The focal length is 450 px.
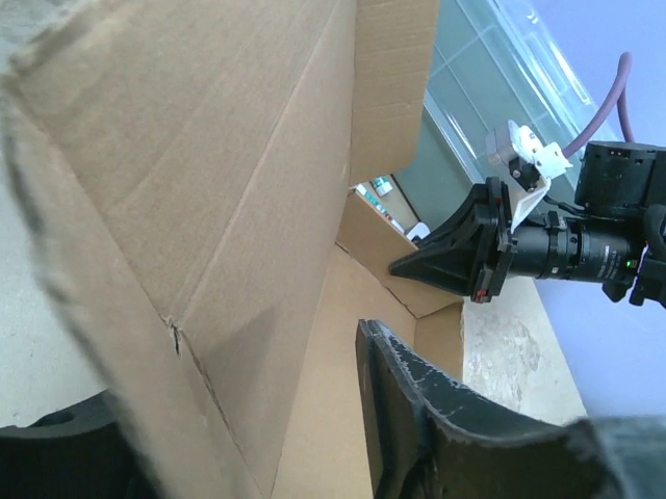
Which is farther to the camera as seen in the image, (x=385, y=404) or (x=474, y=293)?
(x=474, y=293)

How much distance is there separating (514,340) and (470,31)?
1.376ft

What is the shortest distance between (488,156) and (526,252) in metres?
0.09

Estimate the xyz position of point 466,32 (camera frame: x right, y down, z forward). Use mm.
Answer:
(146, -237, 491)

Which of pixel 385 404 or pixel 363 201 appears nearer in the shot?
pixel 385 404

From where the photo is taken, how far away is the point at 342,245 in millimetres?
451

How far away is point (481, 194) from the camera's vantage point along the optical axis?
390mm

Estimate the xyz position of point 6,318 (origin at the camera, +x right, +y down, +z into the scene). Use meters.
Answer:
(-0.209, 0.044, 0.278)

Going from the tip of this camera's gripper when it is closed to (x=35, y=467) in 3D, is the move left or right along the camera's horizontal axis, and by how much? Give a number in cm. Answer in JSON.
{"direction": "left", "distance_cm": 1.7}

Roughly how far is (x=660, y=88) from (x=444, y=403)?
805 millimetres

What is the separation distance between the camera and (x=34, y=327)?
0.28 metres

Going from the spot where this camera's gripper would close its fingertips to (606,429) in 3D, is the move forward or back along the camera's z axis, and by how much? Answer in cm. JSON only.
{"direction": "back", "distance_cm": 11.4}

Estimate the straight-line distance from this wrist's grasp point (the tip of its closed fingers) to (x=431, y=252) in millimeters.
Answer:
294

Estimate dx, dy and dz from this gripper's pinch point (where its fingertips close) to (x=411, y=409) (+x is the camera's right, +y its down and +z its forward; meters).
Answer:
(0.026, 0.004, -0.066)

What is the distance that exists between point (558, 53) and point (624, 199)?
0.994 feet

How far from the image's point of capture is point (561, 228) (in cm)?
37.4

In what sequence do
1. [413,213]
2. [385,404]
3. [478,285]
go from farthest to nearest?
[413,213] → [478,285] → [385,404]

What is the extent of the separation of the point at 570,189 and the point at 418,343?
0.21 m

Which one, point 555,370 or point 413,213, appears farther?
point 555,370

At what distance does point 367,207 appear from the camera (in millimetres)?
417

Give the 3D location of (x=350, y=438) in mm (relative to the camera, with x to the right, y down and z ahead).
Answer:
(14, 157, 369)

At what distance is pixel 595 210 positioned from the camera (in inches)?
14.78

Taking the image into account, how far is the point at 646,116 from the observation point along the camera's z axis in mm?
690

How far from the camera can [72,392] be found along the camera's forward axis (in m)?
0.28

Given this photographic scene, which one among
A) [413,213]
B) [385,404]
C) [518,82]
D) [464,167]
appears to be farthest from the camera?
[413,213]

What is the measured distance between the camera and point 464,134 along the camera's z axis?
0.53 m

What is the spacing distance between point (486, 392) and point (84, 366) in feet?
1.51
